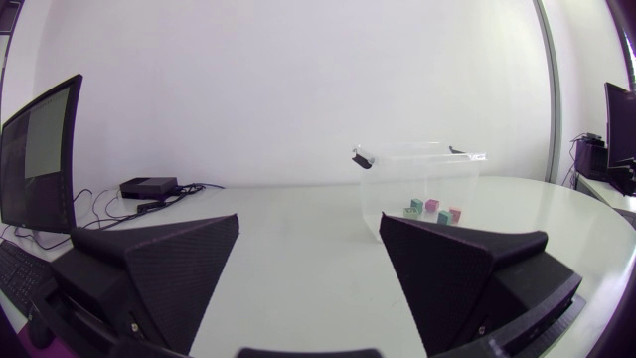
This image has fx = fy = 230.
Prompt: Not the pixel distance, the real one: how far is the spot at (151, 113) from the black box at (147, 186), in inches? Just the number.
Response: 12.7

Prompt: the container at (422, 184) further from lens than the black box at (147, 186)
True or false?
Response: False.

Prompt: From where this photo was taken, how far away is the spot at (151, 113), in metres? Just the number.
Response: 0.772

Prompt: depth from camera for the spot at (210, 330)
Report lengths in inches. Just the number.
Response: 8.2

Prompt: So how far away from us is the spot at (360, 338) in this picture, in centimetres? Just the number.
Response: 20.3

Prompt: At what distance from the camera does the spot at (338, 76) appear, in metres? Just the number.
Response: 0.743

